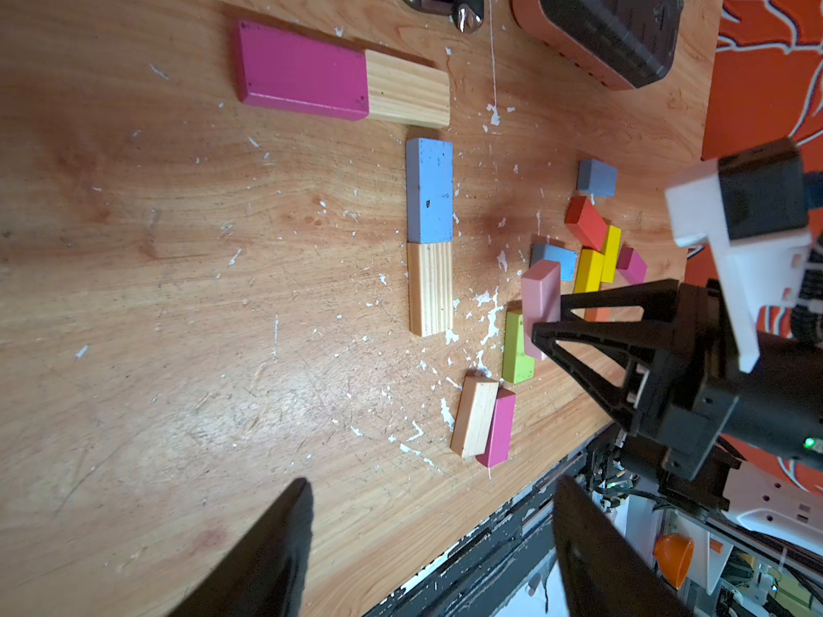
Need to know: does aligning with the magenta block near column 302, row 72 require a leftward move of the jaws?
Yes
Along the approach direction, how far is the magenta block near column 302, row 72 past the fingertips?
The magenta block near column 302, row 72: 5.0 in.
